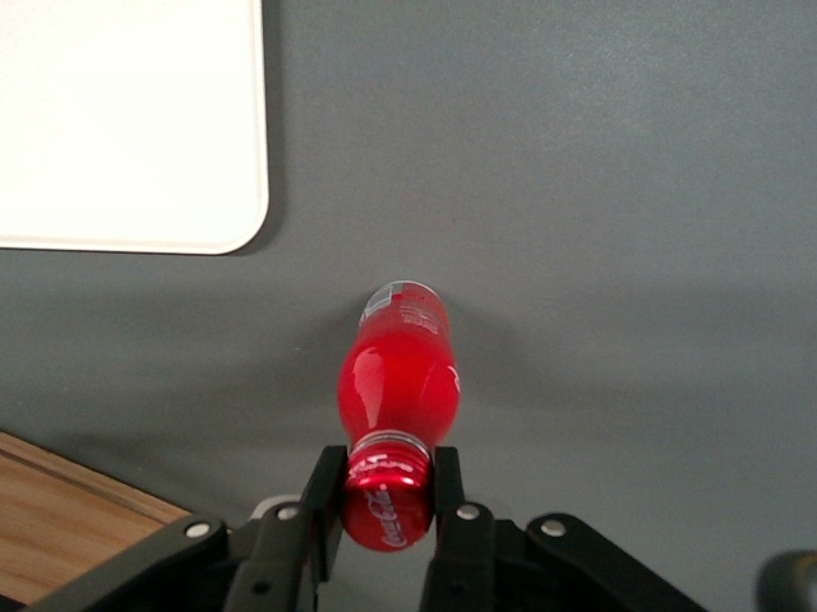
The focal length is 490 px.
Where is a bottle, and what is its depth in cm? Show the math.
Location: (398, 383)
Edges: (341, 415), (453, 415)
Size in pixels = 453 - 341 = 112 px
True size ≈ 4.2 cm
Depth = focal length × true size / size in pixels = 490 × 4.2 / 112 = 18.4 cm
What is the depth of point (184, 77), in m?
0.268
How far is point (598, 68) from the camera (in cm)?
27.1
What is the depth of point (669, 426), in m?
0.329
